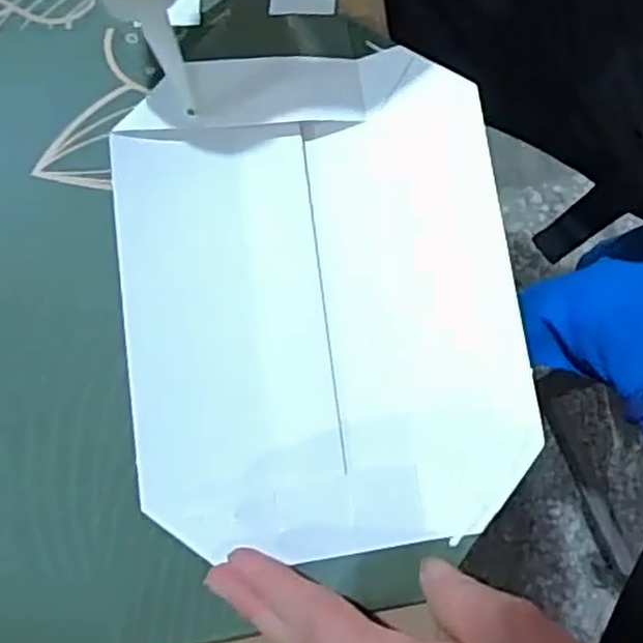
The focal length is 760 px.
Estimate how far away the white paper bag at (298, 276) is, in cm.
32.9
